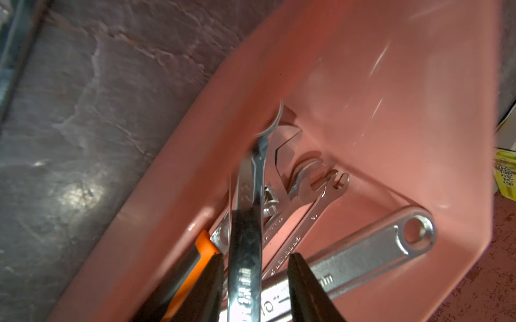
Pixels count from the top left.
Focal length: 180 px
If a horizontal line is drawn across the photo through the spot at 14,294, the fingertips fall above it.
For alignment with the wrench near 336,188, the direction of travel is right.
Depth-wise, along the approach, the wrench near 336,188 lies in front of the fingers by 59 mm.
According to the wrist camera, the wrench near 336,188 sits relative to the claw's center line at 2 mm up.
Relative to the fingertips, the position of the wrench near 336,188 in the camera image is higher.
